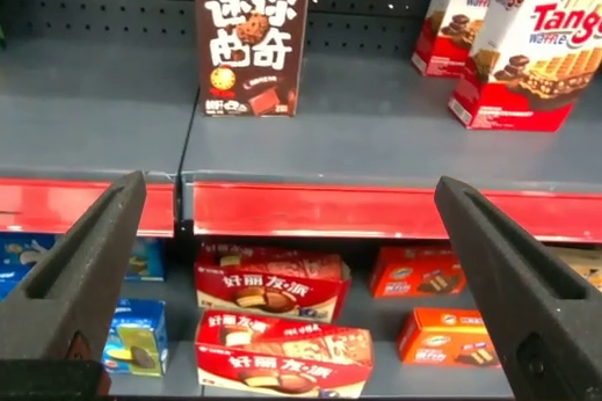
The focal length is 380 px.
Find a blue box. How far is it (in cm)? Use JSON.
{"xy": [135, 352], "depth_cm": 51.0}
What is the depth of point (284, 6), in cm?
28.9
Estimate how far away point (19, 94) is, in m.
0.358
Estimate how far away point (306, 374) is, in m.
0.497
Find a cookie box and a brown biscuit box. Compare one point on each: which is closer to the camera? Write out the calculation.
Cookie box: at (266, 355), depth ≈ 48.2 cm
Brown biscuit box: at (251, 19), depth ≈ 29.3 cm
Comparison: 29.3 < 48.2
Closer: brown biscuit box
